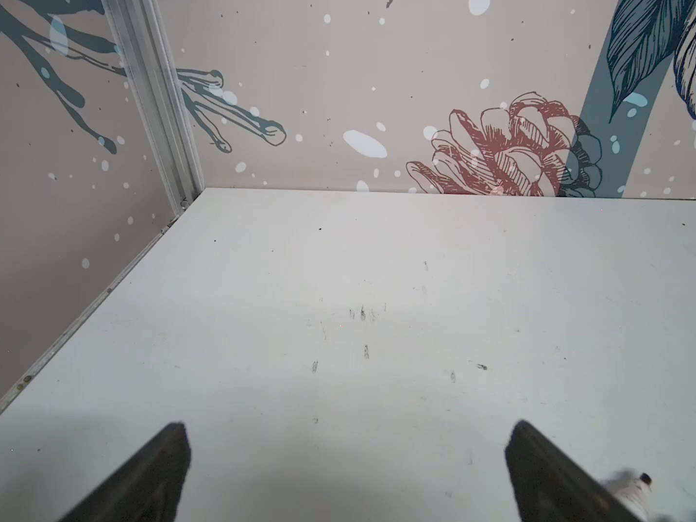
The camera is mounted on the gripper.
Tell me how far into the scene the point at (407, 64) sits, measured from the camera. 40.4cm
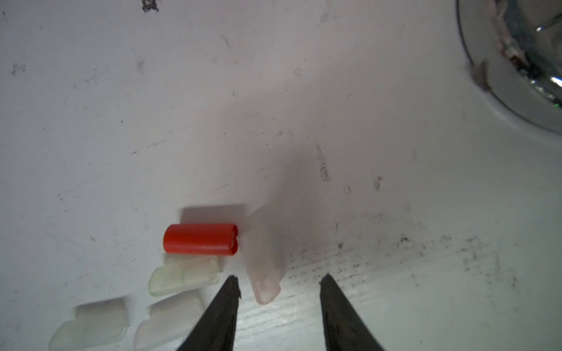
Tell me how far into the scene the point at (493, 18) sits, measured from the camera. 10.2cm
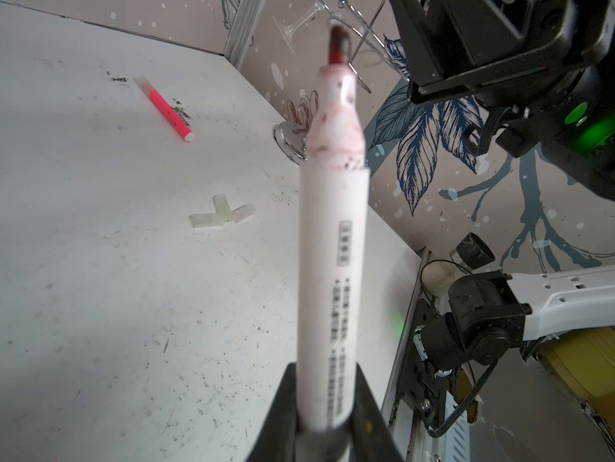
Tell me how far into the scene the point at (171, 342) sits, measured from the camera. 23.3cm
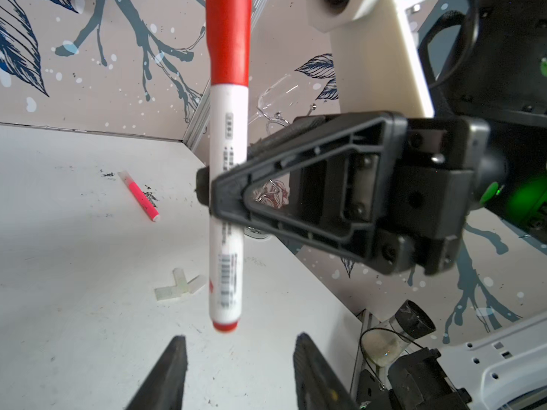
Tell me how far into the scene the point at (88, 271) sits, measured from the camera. 30.2cm
